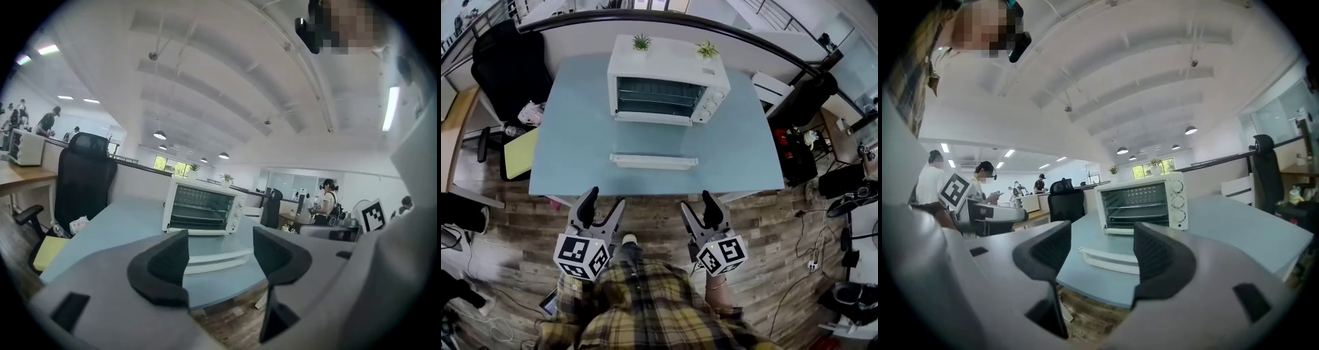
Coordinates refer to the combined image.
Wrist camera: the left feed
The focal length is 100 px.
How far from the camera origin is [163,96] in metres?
2.810

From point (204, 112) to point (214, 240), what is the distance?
4.229 metres

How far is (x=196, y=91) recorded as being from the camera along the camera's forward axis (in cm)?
265.2

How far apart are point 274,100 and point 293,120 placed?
107.9 cm

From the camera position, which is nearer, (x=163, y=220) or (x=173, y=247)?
(x=173, y=247)

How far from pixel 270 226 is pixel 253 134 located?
4092 millimetres

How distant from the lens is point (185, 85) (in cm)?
245.1

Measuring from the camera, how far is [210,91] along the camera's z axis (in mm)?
2653

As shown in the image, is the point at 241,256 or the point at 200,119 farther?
the point at 200,119

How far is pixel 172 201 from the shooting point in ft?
1.353

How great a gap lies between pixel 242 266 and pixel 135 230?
0.469 metres

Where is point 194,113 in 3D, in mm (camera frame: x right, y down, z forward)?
(-1022, -2536, 3666)

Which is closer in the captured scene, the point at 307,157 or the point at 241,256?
the point at 241,256

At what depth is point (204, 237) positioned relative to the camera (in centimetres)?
49.1

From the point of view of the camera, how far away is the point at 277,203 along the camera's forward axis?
57.25 inches

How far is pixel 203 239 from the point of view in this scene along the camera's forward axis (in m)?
0.469

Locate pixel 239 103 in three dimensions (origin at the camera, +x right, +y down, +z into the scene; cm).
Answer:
(62.7, -239.6, 289.6)
